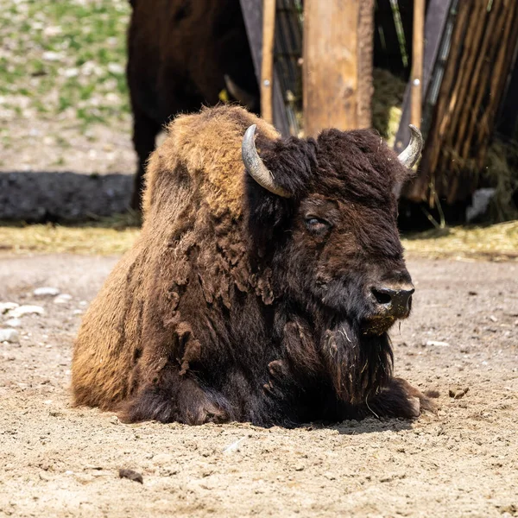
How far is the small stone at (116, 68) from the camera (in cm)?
3896.9
